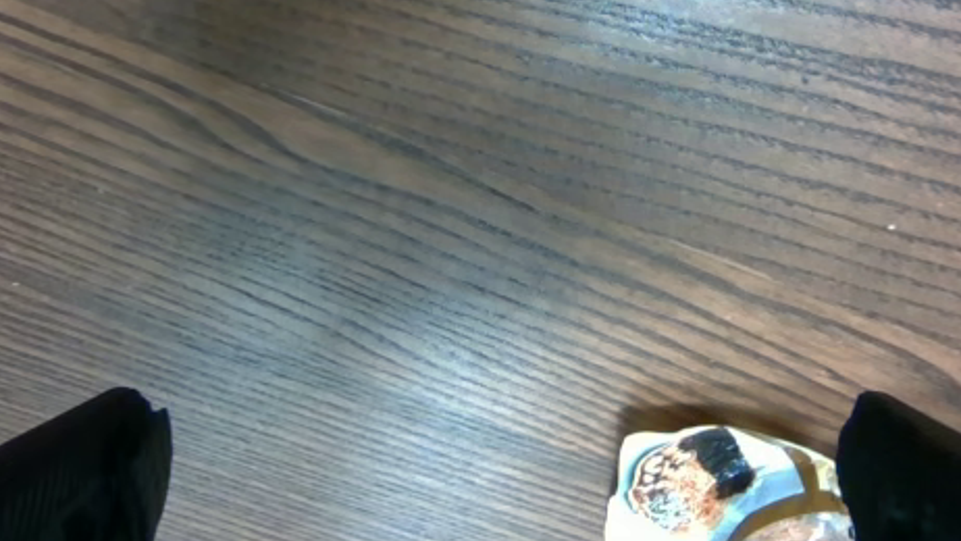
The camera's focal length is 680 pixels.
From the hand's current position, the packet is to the right.
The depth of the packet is 19cm.
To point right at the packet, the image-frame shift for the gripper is down.
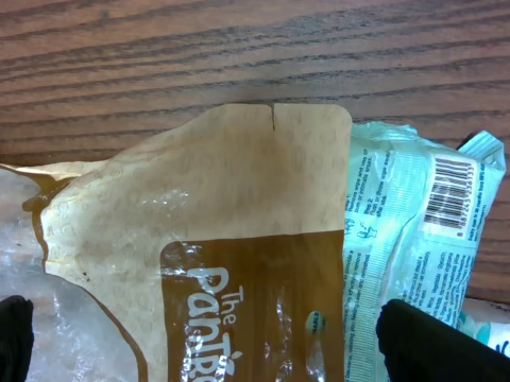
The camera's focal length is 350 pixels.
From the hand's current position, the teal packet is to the right.
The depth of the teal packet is 12cm.
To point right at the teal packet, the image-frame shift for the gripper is up.
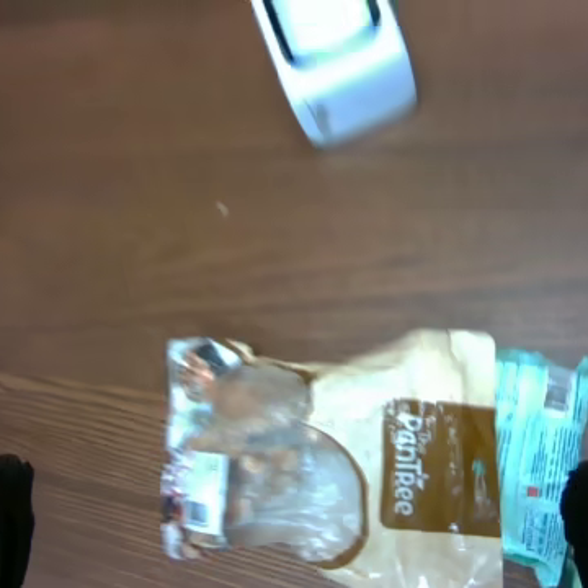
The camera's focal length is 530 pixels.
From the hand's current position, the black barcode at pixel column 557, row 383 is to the right.
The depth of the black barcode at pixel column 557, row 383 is 31cm.
